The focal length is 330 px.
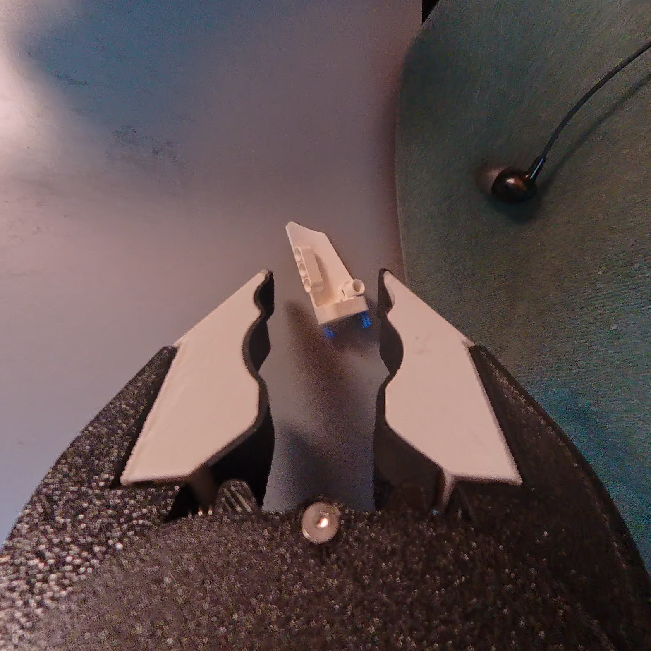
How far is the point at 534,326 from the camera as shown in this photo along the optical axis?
0.118 meters

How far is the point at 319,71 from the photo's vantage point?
0.596 feet

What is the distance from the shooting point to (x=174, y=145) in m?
0.163

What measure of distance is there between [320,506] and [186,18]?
0.236 metres

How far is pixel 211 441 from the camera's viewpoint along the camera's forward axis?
0.070 metres

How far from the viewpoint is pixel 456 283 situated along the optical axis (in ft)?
0.478

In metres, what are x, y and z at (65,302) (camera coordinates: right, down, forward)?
(-0.114, -0.010, 0.148)

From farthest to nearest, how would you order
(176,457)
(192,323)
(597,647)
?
(192,323)
(176,457)
(597,647)

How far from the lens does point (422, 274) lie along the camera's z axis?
0.532 ft

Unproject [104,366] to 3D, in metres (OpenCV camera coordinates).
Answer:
(-0.096, 0.018, 0.148)

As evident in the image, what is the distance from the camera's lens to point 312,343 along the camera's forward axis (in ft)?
0.542

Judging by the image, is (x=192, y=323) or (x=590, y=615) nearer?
(x=590, y=615)

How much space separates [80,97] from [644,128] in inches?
8.84

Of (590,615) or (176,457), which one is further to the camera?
(176,457)

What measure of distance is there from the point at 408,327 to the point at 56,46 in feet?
0.703

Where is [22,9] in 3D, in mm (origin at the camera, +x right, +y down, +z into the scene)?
(-146, -153, 157)

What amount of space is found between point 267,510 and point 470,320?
0.123m

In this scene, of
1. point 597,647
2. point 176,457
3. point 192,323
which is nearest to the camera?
point 597,647

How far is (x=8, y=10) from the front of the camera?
15.5 cm

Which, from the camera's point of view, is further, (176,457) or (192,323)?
(192,323)

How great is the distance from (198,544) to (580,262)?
124mm

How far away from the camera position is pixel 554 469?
65 millimetres

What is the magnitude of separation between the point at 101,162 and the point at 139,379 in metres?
0.131
